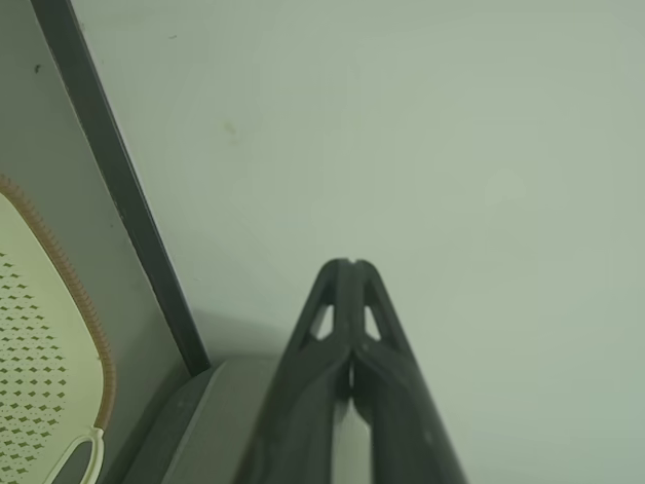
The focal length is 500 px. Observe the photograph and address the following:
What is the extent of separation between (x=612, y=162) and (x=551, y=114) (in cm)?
8.8

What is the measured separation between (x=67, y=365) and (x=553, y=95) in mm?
573

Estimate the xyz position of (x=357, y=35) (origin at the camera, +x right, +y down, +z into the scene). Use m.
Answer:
(0.042, -0.235, 0.572)

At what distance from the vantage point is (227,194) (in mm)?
702

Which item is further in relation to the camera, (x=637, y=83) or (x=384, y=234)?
(x=384, y=234)

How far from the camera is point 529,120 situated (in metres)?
0.564

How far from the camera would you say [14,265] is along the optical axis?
0.435 metres

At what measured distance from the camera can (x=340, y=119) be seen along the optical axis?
0.630m

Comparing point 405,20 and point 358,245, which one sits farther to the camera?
point 358,245

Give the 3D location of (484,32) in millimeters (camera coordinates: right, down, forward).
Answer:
(180, -232, 550)

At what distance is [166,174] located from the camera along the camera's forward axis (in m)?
0.701

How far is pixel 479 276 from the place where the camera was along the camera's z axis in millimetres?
647

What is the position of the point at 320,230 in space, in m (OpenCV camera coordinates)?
(0.000, -0.016, 0.707)

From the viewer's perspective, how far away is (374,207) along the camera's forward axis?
67.8 cm

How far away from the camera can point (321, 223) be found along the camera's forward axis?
702mm

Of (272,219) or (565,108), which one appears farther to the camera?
(272,219)

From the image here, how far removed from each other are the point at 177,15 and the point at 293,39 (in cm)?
14.1

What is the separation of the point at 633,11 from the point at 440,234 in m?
0.320

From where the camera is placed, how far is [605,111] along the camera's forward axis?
1.753 feet

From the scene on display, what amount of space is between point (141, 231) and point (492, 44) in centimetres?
52.5

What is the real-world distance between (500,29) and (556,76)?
8.0 centimetres
